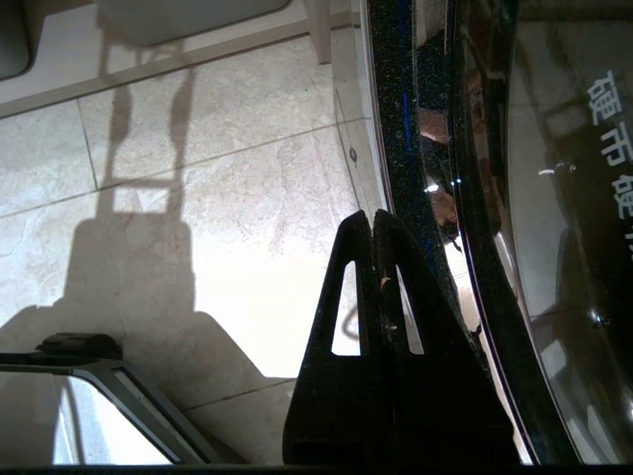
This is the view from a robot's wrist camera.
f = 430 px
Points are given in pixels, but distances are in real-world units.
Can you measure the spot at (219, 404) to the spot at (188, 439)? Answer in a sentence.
Taking depth into account, the spot at (219, 404) and the spot at (188, 439) are 199 millimeters apart.

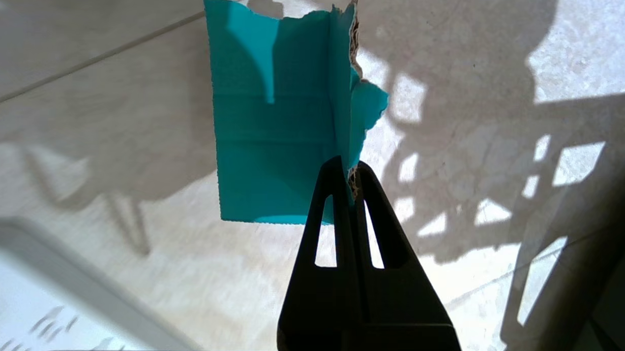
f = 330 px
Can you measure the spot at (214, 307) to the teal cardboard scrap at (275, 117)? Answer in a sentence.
Taking depth into account, the spot at (214, 307) and the teal cardboard scrap at (275, 117) are 226 millimeters apart.

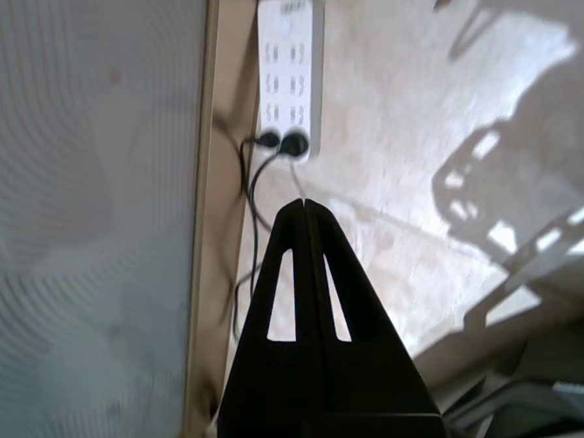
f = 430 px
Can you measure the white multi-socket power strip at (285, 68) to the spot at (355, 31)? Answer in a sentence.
Taking depth into account, the white multi-socket power strip at (285, 68) and the spot at (355, 31) are 110 millimeters apart.

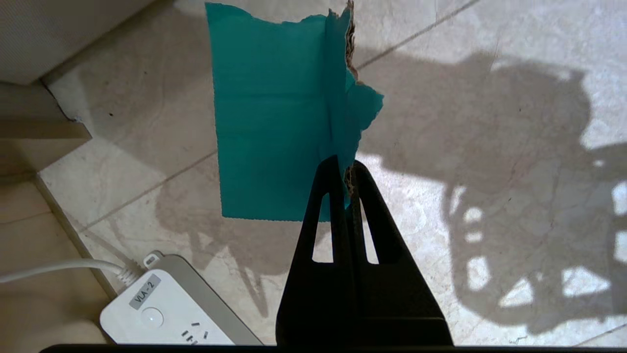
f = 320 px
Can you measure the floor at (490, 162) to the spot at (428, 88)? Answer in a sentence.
Taking depth into account, the floor at (490, 162) and the spot at (428, 88) are 88 millimeters apart.

